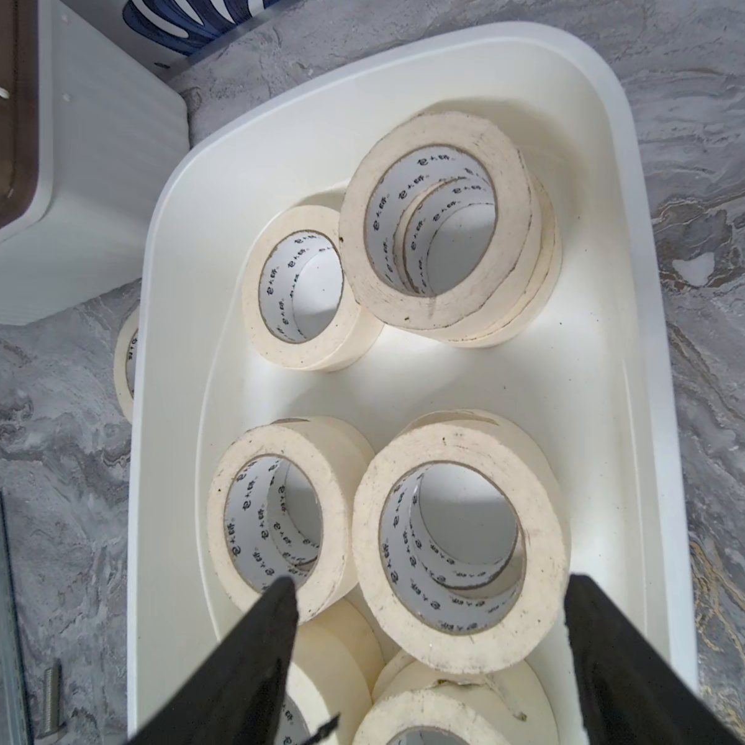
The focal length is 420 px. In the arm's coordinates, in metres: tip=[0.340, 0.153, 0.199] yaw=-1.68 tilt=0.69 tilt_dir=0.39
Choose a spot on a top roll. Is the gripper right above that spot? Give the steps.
Top roll: pixel (452, 151)
Going straight down, the gripper lands at: (525, 509)
Error right in the image ~ -0.037 m
Error up in the image ~ 0.180 m
Image right, in the arm's axes = (cos(yaw), sin(yaw)) = (cos(-1.68), sin(-1.68)) = (-0.109, -0.994)
Image up, in the arm's axes = (-sin(yaw), cos(yaw)) = (0.994, -0.109)
Move = error right * image right + error up * image up = -0.037 * (-0.109, -0.994) + 0.180 * (0.994, -0.109) = (0.183, 0.017) m
New position = tip + move = (0.340, 0.153) + (0.183, 0.017) = (0.523, 0.170) m
Distance to move = sqrt(0.183**2 + 0.017**2) = 0.184 m
Lined up (within 0.02 m)? 0.184 >= 0.02, so no
